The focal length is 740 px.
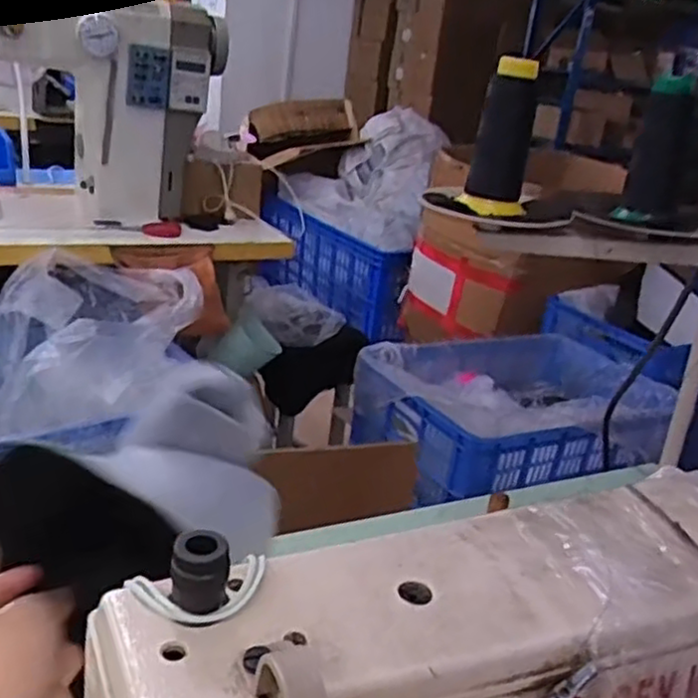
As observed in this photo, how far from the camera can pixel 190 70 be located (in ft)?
4.377

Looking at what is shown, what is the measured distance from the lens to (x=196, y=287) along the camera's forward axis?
1217 millimetres

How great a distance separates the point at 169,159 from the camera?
141.8 cm

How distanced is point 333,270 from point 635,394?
1.366 meters

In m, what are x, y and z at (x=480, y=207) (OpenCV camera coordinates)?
(0.104, -0.112, 0.587)

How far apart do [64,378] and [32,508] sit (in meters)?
0.692

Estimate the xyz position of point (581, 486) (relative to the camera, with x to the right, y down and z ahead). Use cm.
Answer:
(25.0, 14.8, 79.7)

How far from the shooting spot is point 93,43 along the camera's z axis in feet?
4.040

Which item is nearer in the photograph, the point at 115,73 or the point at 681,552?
the point at 681,552

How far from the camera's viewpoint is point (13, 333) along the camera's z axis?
1197 millimetres

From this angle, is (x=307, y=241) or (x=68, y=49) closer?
(x=68, y=49)

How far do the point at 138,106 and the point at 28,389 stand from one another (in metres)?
0.592

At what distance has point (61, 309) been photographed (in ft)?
3.991

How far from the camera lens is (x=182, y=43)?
4.305 ft

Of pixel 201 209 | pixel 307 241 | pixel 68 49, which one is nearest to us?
pixel 68 49

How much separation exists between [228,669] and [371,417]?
1211mm

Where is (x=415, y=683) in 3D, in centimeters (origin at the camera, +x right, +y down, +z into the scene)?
(1.9, 9.6, 21.3)

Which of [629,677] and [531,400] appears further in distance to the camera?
[531,400]

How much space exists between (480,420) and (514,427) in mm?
60

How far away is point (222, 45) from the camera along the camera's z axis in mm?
1341

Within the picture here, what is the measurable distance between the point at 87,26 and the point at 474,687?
4.194 feet

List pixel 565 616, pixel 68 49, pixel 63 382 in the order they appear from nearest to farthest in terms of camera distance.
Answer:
pixel 565 616 < pixel 63 382 < pixel 68 49

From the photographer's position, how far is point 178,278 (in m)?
1.243
